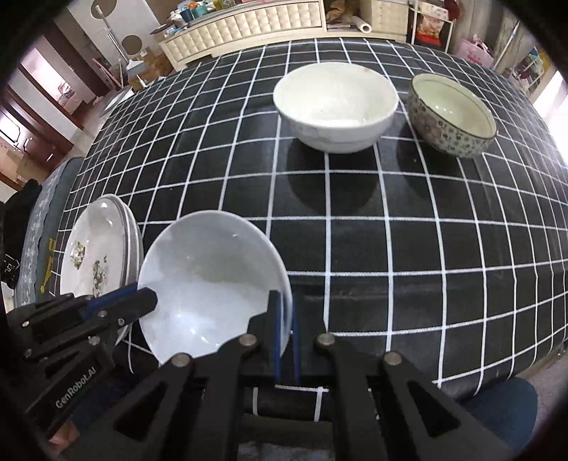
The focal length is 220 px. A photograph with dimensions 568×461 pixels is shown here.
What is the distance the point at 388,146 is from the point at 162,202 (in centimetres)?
25.2

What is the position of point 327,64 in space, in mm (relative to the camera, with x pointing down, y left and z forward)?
(-181, -44, 164)

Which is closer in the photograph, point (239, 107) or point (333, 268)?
point (333, 268)

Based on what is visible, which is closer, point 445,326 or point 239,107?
point 445,326

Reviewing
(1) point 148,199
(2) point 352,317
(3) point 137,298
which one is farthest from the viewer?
(1) point 148,199

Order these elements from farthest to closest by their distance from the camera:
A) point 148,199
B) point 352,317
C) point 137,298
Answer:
point 148,199 > point 352,317 > point 137,298

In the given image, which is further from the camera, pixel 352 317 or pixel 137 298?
pixel 352 317

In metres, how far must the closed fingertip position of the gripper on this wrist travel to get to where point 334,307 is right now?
0.047

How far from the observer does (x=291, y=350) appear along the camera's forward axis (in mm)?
148

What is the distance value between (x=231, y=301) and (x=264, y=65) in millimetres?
361

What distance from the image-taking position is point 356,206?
0.575 ft

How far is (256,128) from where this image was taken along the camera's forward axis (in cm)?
22.4

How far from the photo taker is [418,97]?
0.135 meters

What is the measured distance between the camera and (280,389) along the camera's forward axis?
0.462 ft

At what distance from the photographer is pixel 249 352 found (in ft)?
0.237

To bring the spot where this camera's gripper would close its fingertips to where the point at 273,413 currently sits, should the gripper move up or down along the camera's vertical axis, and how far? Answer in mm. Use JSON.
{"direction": "down", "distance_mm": 104}

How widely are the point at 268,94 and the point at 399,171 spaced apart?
0.643ft

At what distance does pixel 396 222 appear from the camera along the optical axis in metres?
0.165

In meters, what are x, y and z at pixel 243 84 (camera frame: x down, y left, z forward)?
(-0.239, 0.063, 0.264)

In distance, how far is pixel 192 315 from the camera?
0.148 metres

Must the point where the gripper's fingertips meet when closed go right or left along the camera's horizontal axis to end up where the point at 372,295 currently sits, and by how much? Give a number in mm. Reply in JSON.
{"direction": "right", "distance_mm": 66}

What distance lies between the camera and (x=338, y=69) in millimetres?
166

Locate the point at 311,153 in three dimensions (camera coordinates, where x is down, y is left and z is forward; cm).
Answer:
(-8.5, -2.6, 19.9)

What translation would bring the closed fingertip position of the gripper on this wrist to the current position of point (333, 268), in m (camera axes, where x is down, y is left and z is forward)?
(-0.015, -0.036, 0.035)

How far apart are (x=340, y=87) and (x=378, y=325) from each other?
0.748ft

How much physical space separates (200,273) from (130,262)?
69mm

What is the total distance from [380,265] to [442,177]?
0.380 feet
